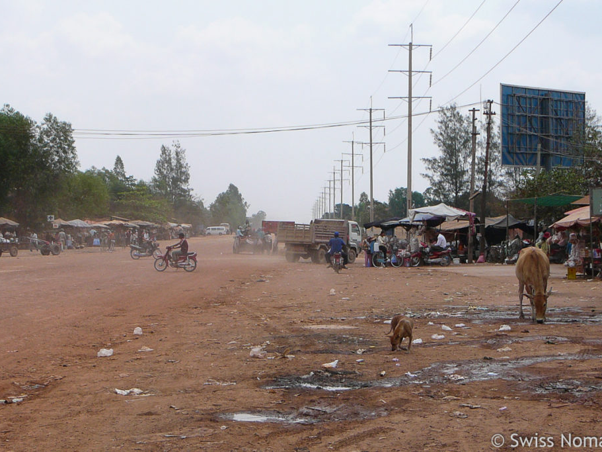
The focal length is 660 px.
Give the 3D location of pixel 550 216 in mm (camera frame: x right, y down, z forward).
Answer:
(13477, -535, 35940)

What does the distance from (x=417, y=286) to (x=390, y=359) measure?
36.7 ft

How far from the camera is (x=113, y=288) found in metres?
17.5

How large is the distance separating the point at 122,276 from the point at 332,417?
1770cm

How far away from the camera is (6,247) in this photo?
39519mm

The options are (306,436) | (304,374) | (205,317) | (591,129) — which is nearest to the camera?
(306,436)

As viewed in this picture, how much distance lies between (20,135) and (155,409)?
57.5 metres

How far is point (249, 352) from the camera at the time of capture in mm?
8209

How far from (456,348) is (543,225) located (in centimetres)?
2877

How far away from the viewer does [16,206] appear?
59187 mm

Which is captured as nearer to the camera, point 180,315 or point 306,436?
point 306,436

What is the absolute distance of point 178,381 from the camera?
6.64 meters

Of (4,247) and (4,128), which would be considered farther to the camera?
(4,128)

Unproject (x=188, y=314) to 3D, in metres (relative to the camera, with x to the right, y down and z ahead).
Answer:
(-2.10, 1.64, 12.35)

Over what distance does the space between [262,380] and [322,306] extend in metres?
7.03

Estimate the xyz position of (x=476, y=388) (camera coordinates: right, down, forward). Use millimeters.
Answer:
(1623, 1495, 6133)

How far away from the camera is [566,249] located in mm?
28560

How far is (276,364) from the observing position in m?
7.37

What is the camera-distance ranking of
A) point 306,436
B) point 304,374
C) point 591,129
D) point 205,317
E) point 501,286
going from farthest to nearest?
point 591,129 → point 501,286 → point 205,317 → point 304,374 → point 306,436

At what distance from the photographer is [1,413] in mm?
5650

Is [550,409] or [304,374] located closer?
[550,409]

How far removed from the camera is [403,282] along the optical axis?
19867mm

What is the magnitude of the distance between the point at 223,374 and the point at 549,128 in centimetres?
3225
